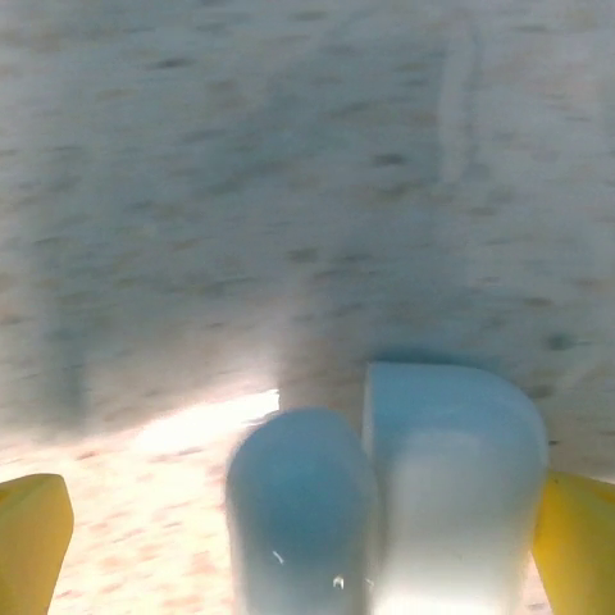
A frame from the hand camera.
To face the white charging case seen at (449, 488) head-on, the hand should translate 0.026 meters to the right and 0.007 meters up.
